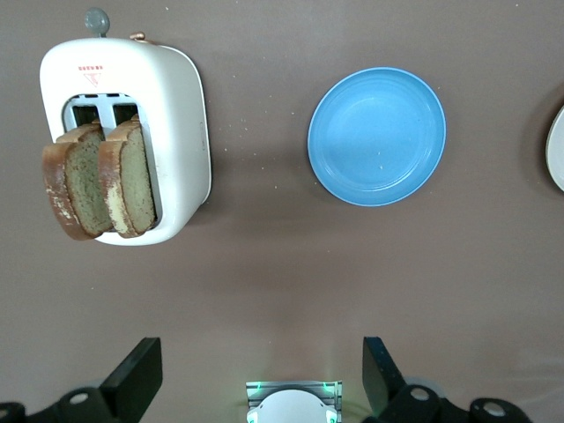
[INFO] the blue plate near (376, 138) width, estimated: 20 centimeters
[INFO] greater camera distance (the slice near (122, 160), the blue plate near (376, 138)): the blue plate
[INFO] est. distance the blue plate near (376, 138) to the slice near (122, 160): 35 centimeters
